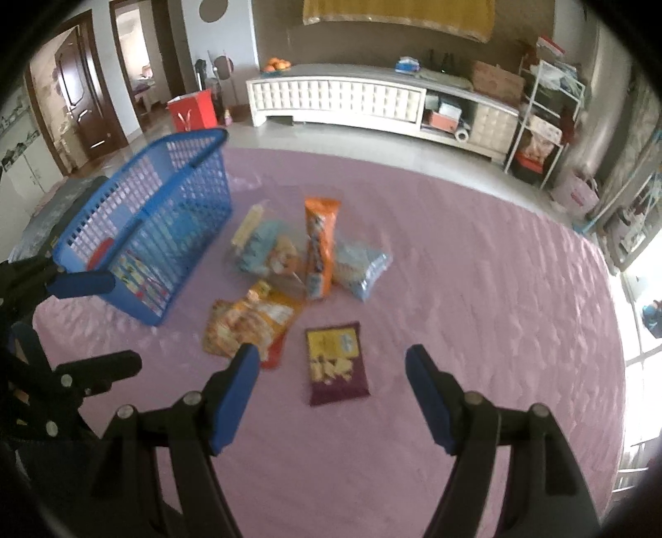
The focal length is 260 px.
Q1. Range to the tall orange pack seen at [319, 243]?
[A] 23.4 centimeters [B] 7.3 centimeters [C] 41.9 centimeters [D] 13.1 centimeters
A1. A

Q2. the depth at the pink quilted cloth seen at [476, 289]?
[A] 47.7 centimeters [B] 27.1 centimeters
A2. B

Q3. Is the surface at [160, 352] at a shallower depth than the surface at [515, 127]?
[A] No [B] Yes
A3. B

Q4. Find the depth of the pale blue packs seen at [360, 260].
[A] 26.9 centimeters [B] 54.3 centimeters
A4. A

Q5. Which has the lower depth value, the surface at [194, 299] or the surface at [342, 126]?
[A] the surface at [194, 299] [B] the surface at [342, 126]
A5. A

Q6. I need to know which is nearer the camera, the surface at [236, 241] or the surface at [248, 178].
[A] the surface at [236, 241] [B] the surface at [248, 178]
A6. A

